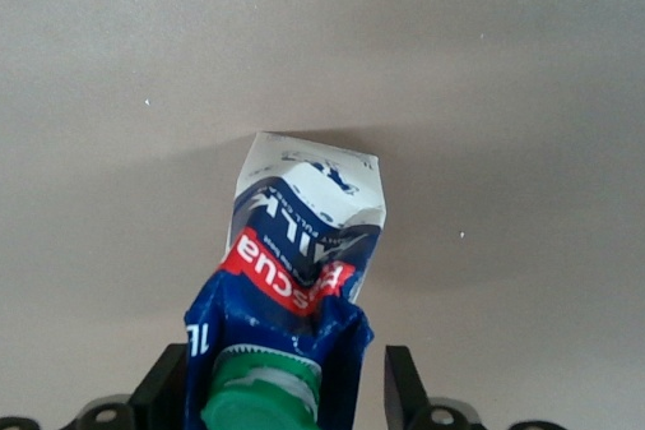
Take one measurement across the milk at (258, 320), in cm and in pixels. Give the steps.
Actual size ≈ 5.4 cm
Endpoints: (187, 312), (372, 333)
Size in the image = √((372 − 187)² + (333 − 312)²) = 186 px
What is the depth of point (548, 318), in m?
0.346
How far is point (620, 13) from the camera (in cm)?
27.0
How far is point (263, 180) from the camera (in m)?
0.198
